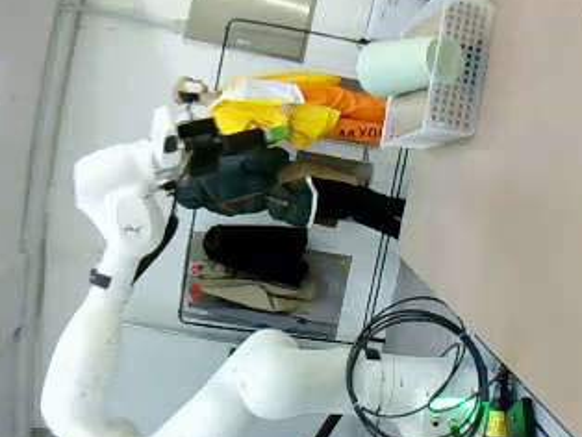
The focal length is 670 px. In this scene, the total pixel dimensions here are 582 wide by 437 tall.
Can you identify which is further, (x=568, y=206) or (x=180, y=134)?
(x=180, y=134)

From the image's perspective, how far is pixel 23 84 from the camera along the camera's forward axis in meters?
3.535

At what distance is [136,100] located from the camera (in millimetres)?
4246

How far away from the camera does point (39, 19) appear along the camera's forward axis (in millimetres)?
3540

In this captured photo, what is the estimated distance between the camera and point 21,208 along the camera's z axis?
12.652ft

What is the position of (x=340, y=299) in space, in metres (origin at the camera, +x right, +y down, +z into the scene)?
(0.325, 0.535, 4.444)

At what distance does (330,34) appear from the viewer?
421.1 cm

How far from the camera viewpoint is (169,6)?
416.6cm

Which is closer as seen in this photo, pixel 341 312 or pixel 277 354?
pixel 277 354

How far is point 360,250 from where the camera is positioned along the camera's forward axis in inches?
173.79

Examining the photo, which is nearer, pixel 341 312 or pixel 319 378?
pixel 319 378

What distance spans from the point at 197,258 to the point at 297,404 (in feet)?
11.353

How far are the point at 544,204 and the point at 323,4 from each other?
150.01 inches

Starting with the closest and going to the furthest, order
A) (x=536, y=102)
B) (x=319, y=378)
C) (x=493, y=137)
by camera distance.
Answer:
(x=536, y=102) < (x=493, y=137) < (x=319, y=378)

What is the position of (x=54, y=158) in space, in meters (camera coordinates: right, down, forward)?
(-1.560, -0.422, 4.262)

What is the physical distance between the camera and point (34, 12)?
3444mm

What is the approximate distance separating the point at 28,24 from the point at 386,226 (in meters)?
2.317

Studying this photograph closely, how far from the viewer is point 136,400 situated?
4442 mm

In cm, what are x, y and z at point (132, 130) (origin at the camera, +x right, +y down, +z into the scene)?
(-102.9, -58.0, 427.2)

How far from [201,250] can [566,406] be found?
394.5 cm

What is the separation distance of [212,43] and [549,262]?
3891 millimetres

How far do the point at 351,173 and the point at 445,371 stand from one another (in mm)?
3331

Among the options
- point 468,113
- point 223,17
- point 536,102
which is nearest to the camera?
point 536,102
